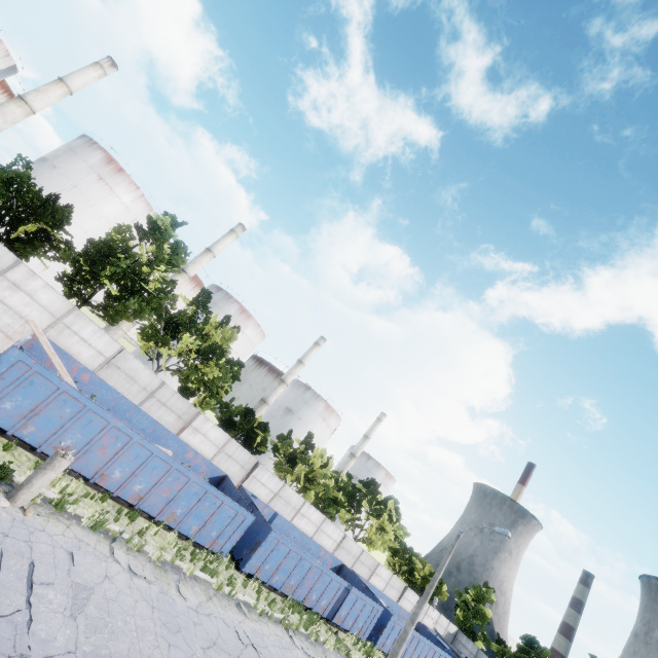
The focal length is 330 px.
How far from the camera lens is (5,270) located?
587 inches

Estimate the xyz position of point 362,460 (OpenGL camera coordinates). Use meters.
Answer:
(7.64, -29.96, -75.19)

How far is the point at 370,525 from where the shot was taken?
124ft

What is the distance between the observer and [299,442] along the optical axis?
30.6 meters

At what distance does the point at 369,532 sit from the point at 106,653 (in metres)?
33.5

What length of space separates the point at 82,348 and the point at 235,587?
1343cm

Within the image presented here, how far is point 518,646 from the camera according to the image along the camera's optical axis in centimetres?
3881

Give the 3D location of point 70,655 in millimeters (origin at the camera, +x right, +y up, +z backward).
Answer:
(-4940, -6236, -6285)

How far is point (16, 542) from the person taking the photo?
7.50m

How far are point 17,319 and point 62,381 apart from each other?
24.7 feet

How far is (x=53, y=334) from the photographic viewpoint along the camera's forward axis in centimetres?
1612

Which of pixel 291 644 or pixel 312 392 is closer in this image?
pixel 291 644

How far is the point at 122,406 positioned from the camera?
618 inches

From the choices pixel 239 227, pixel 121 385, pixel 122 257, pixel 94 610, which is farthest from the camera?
pixel 239 227

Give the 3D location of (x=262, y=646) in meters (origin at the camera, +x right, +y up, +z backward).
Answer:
(-2.36, -11.29, -11.71)

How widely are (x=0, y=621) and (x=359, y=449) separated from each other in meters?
68.2

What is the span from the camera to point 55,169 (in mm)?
38500

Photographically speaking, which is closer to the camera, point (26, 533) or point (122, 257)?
point (26, 533)

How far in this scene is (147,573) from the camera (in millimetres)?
10125

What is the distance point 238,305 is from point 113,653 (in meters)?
46.9

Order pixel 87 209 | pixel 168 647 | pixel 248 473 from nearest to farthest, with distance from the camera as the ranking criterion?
pixel 168 647 → pixel 248 473 → pixel 87 209

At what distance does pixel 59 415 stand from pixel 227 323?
13688mm

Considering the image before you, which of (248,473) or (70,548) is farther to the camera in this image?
(248,473)
